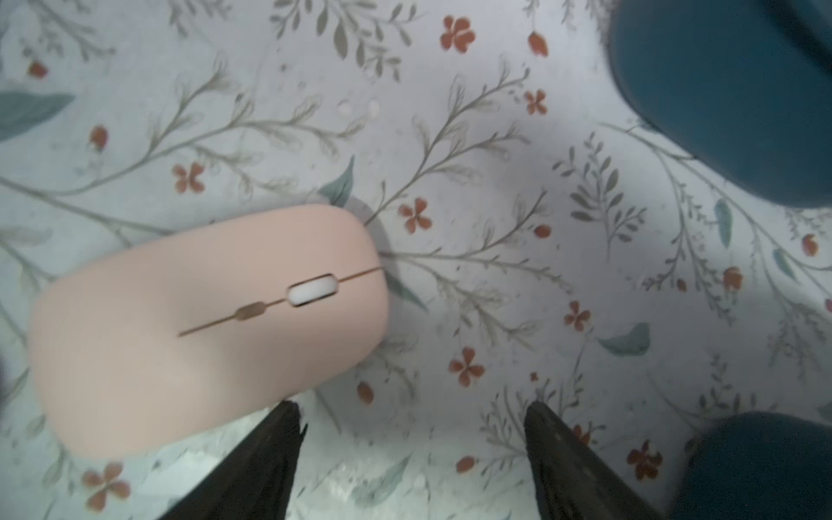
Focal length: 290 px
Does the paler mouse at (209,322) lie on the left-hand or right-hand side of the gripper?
Left for the paler mouse at (209,322).
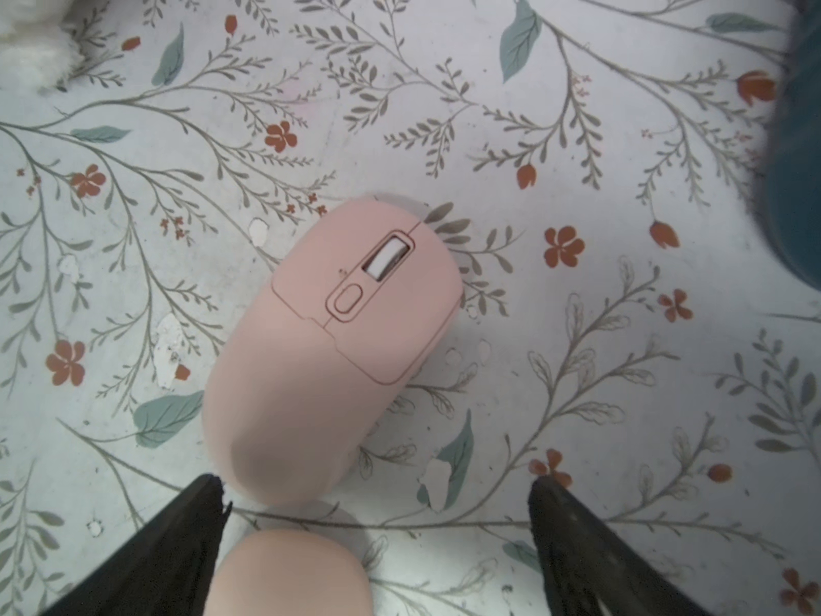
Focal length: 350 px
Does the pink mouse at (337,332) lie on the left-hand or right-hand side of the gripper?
Left for the pink mouse at (337,332).
